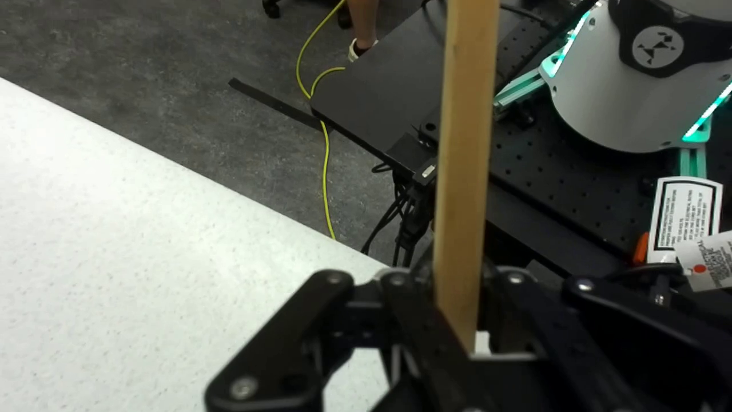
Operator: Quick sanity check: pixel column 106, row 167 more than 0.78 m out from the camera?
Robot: no
